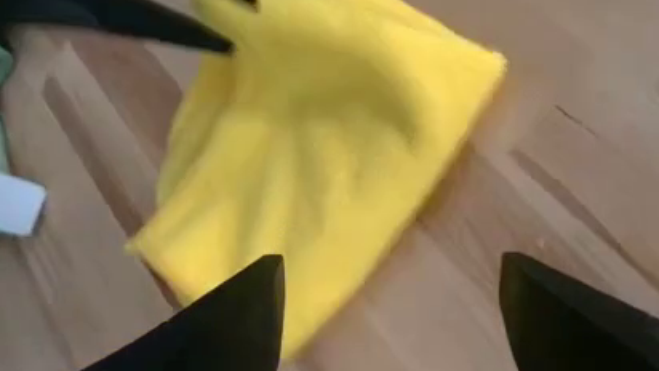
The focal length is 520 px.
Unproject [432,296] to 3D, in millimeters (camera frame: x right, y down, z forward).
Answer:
(41, 44, 204)

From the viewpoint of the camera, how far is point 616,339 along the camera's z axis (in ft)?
0.218

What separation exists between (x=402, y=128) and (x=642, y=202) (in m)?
0.086

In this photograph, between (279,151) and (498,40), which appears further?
(279,151)

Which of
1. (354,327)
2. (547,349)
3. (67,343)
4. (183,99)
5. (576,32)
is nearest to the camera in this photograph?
(547,349)

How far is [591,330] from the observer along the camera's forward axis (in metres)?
0.071

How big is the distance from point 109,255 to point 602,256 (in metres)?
0.267

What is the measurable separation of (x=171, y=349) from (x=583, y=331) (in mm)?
57

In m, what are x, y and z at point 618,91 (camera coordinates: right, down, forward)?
(0.098, -0.032, 0.173)

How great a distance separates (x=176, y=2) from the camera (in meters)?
0.298

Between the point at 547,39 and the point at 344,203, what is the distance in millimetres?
99

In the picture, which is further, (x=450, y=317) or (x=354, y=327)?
(x=354, y=327)

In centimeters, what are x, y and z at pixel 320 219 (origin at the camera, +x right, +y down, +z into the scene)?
(-0.3, 1.4, 22.0)

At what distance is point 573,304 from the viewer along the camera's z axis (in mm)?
78

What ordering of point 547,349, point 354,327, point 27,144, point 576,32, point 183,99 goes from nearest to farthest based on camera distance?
point 547,349 < point 576,32 < point 354,327 < point 183,99 < point 27,144

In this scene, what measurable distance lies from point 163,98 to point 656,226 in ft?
0.817

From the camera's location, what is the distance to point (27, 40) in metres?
0.383

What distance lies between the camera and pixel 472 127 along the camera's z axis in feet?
0.655

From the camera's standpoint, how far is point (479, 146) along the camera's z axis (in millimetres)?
198

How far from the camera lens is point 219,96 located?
0.257 meters

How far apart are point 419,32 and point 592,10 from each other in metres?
0.060

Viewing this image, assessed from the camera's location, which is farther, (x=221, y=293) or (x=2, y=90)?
(x=2, y=90)

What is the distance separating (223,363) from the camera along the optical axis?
69mm
